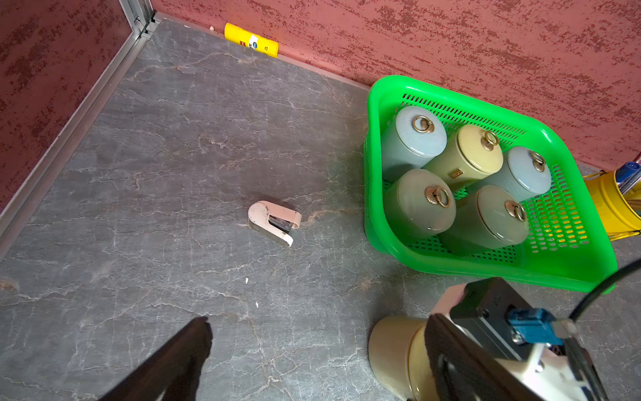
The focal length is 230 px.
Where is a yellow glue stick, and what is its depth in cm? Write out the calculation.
Location: (237, 35)
Opposite edges: (224, 30), (277, 51)
Span in the image = sqrt((277 - 224)^2 + (51 - 30)^2) = 57 px
Actual span: about 10.0 cm
Depth = focal length * actual span / span in the image = 230 * 10.0 / 57 = 40.4 cm
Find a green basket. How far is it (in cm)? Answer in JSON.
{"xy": [564, 256], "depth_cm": 35.2}
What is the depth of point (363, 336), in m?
0.286
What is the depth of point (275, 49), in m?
0.426
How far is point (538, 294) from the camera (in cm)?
38.2
